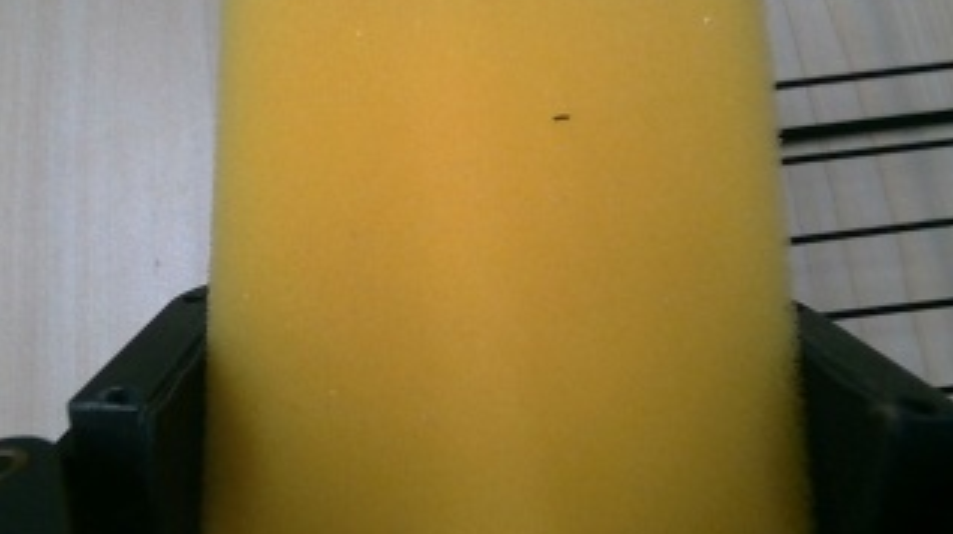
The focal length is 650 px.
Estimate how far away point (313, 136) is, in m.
0.075
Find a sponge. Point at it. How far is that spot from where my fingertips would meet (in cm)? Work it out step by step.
Where the fingertips would meet: at (467, 307), depth ≈ 11.2 cm
Sponge: at (501, 283), depth ≈ 7.5 cm
Forward = object depth − fingertip depth = 7.5 − 11.2 = -3.7 cm
Right of the fingertips ≈ 0.1 cm
Down from the fingertips ≈ -0.5 cm
Distance = √(forward² + right² + down²) = √((-3.7)² + 0.1² + (-0.5)²) = 3.7 cm
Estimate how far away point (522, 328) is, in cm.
7.5
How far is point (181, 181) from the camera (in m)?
0.184
